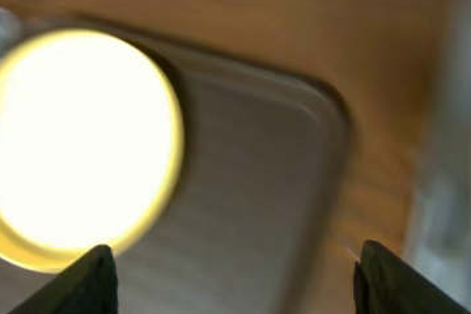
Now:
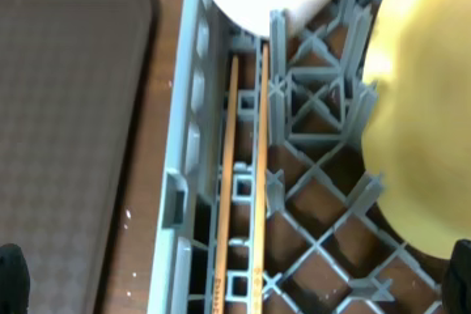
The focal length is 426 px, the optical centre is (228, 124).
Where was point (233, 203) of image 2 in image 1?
out of view
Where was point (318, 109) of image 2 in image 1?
out of view
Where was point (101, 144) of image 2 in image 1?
[257, 308]
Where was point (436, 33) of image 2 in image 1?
out of view
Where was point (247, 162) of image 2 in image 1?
out of view
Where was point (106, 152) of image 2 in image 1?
out of view
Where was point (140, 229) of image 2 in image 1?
out of view
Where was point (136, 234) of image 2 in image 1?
out of view
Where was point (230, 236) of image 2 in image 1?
out of view
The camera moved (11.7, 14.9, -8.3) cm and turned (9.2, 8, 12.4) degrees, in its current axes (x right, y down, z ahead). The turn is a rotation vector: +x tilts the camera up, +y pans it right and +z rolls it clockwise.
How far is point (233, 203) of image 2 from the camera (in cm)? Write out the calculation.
In image 1: out of view, so can't triangulate
Estimated depth ≈ 31.3 cm
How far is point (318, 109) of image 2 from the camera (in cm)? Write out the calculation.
In image 1: out of view, so can't triangulate
Estimated depth ≈ 32.2 cm
